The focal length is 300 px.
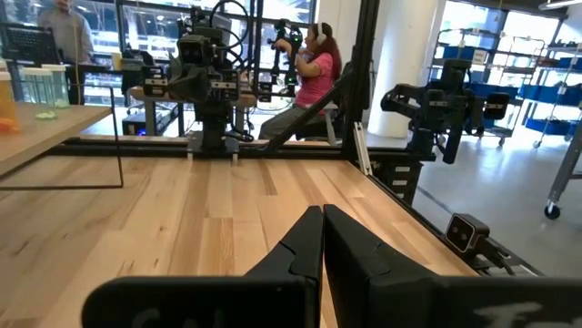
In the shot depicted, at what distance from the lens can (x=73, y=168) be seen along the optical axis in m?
0.596

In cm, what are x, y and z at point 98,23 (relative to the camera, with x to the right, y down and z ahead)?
(-246.1, -180.7, 367.0)

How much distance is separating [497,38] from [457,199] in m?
3.269

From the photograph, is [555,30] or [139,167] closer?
[139,167]

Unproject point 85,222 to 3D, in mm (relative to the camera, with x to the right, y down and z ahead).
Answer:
(-301, 81, 422)

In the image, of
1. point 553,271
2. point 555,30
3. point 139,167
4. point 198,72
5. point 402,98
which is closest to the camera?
point 198,72

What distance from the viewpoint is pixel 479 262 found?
40.5cm

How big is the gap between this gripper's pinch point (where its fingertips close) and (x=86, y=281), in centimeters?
33.5

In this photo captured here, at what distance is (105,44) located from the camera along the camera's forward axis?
3.743m

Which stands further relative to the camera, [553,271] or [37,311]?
[553,271]

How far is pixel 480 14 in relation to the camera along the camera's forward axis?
14.464 feet

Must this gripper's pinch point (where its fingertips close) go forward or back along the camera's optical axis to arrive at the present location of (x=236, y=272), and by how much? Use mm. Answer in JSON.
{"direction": "forward", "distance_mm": 245}

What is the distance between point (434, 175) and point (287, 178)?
3.028 metres

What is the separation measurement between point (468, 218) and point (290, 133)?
455mm

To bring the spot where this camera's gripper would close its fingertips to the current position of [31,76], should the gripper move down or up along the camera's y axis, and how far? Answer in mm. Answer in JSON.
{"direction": "up", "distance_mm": 132}

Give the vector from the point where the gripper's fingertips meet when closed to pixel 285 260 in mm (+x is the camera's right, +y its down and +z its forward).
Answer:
(-12, 1, -45)

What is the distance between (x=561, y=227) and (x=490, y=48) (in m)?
3.269

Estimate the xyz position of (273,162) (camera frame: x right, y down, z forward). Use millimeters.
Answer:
(-53, -11, 751)

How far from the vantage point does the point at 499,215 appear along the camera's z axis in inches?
97.28

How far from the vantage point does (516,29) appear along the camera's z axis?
442.9cm

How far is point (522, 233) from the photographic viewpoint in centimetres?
222.3

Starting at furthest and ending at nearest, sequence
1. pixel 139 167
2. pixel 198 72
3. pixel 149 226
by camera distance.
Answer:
pixel 139 167 → pixel 198 72 → pixel 149 226

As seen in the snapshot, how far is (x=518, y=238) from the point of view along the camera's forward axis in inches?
84.57

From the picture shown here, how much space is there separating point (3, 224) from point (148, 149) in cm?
33.1

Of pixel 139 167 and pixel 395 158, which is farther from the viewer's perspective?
pixel 395 158

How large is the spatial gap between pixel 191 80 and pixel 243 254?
0.311 metres

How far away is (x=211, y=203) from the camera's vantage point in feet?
1.686
